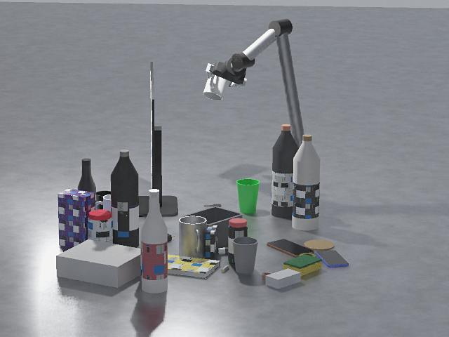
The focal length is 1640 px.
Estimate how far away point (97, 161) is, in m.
6.202
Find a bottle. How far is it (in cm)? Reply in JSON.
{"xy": [283, 173], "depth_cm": 547.2}
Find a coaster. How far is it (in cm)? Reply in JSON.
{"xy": [319, 244], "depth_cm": 522.6}
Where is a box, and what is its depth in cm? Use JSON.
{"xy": [211, 241], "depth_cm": 508.7}
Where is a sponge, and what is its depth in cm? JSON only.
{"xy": [304, 264], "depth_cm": 495.2}
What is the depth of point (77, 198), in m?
5.139
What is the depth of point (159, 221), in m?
4.748
